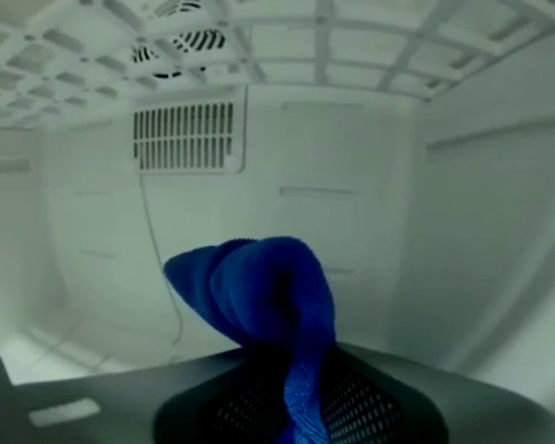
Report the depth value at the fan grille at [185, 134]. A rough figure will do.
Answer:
0.16 meters
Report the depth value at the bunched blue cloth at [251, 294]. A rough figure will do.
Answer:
0.08 meters
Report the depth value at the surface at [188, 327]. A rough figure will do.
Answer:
0.20 meters
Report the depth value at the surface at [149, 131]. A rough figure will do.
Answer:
0.17 meters
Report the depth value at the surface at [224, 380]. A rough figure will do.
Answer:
0.07 meters
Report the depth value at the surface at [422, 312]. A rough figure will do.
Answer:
0.12 meters
